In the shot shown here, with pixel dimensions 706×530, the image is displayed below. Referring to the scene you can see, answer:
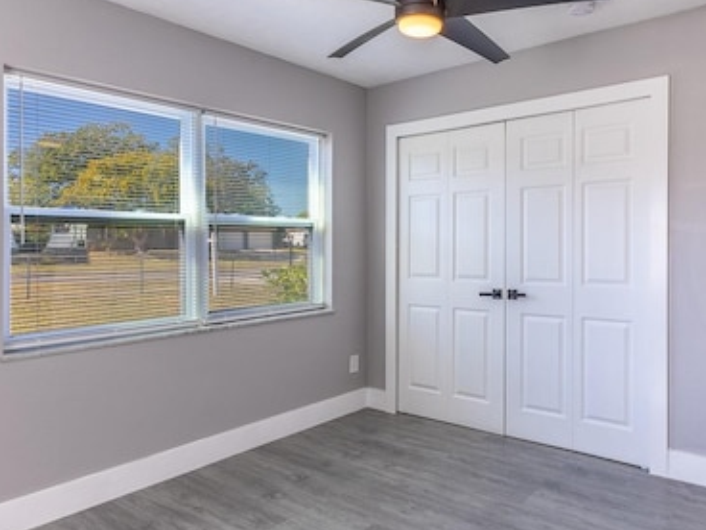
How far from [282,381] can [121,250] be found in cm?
134

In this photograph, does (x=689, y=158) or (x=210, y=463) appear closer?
(x=689, y=158)

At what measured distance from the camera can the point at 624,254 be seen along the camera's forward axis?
114 inches

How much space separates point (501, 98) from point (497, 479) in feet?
7.79

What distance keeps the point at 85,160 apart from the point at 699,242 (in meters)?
3.26

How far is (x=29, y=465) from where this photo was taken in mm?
2776

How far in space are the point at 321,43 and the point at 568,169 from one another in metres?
1.73

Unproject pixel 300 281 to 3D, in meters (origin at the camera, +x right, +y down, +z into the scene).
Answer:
(-0.35, 0.11, 4.01)

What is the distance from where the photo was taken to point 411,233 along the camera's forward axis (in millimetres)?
4029

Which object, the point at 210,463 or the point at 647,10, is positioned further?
the point at 210,463

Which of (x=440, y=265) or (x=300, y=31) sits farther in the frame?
(x=440, y=265)

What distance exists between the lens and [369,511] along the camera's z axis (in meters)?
2.65

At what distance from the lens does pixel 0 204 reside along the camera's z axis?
8.81ft

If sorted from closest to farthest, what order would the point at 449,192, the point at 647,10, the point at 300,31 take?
1. the point at 647,10
2. the point at 300,31
3. the point at 449,192

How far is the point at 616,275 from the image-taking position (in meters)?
2.92

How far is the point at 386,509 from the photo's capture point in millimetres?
2654

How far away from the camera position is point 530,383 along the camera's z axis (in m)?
3.37

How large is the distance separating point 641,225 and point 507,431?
1635mm

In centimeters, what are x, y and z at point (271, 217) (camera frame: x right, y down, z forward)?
(-52, -33, 375)

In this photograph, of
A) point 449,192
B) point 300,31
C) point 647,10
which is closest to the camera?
point 647,10

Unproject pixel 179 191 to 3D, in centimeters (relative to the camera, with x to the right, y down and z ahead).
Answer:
(-99, -45, 332)

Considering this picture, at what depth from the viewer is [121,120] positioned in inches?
121

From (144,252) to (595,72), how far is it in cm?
283
